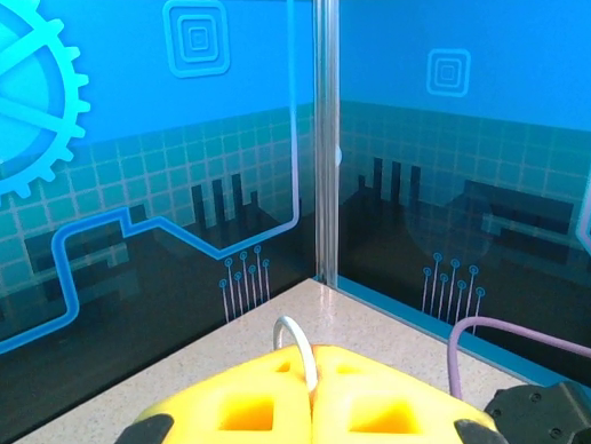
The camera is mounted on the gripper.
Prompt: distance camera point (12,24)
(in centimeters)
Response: 52.9 centimeters

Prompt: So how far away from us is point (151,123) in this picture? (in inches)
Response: 27.0 inches

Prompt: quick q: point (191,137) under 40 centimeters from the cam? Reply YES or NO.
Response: NO

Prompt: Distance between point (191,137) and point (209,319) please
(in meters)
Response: 0.355 meters

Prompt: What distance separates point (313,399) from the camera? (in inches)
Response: 2.7 inches

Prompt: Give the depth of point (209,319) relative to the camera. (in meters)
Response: 0.875 meters

